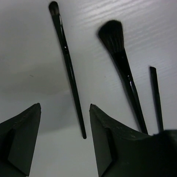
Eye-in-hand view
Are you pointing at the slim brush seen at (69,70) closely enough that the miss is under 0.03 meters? Yes.
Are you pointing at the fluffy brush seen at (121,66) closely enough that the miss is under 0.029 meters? No.
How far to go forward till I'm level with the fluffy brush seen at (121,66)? Around 4.3 centimeters to go.
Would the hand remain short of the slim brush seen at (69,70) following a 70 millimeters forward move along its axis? No.
